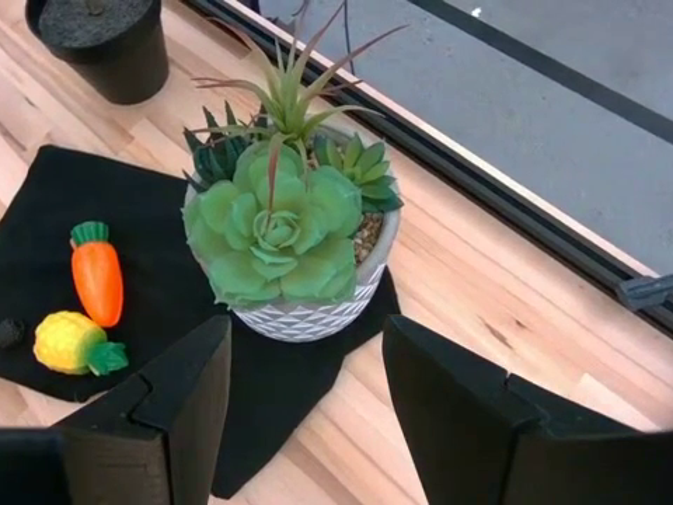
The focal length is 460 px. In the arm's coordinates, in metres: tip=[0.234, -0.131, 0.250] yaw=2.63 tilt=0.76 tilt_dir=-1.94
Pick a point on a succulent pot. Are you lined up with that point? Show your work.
Succulent pot: pixel (297, 267)
Going straight down, the gripper lands at: (330, 411)
Offset right in the image ≈ -0.013 m
Offset up in the image ≈ 0.065 m
Image right, in the arm's axes = (cos(yaw), sin(yaw)) = (cos(2.63), sin(2.63)) = (-0.872, 0.490)
Image up, in the arm's axes = (-sin(yaw), cos(yaw)) = (-0.490, -0.872)
Move = offset right · image right + offset up · image up = -0.013 · (-0.872, 0.490) + 0.065 · (-0.490, -0.872) = (-0.021, -0.063) m
New position = tip + move = (0.234, -0.131) + (-0.021, -0.063) = (0.213, -0.194) m
Length of the move = √((-0.021)² + (-0.063)²) = 0.066 m
Lined up (within 0.02 m)? 0.066 ≥ 0.02, so no
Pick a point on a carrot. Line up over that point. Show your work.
Carrot: pixel (100, 278)
Going straight down, the gripper lands at: (330, 411)
Offset right in the image ≈ -0.185 m
Offset up in the image ≈ 0.103 m
Image right, in the arm's axes = (cos(yaw), sin(yaw)) = (cos(2.63), sin(2.63)) = (-0.872, 0.490)
Image up, in the arm's axes = (-sin(yaw), cos(yaw)) = (-0.490, -0.872)
Move = offset right · image right + offset up · image up = -0.185 · (-0.872, 0.490) + 0.103 · (-0.490, -0.872) = (0.111, -0.180) m
New position = tip + move = (0.234, -0.131) + (0.111, -0.180) = (0.345, -0.311) m
Length of the move = √(0.111² + (-0.180)²) = 0.211 m
Already lined up (within 0.02 m)? 0.211 ≥ 0.02, so no
